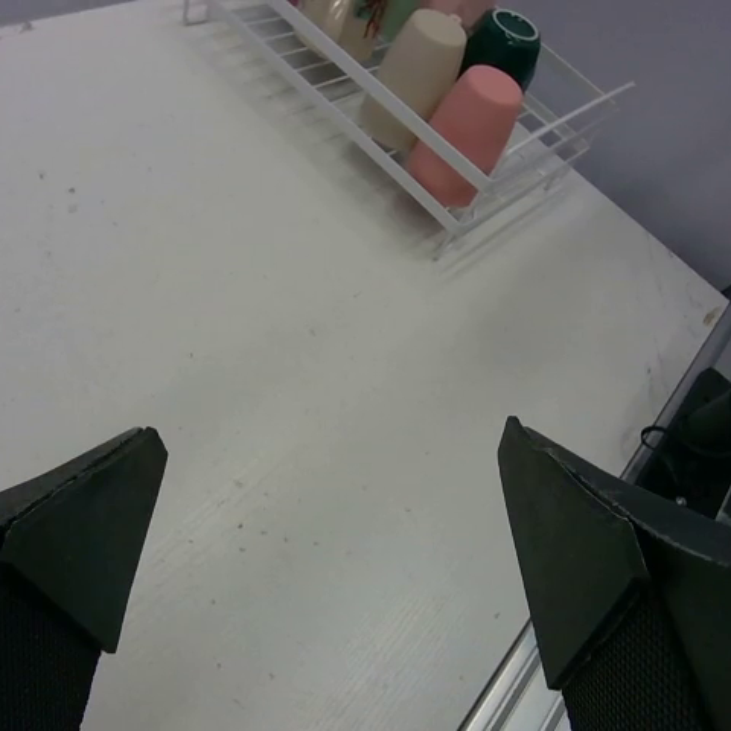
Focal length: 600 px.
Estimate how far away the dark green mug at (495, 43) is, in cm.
55.8
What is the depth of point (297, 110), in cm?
63.2
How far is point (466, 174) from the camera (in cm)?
49.9
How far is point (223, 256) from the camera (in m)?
0.502
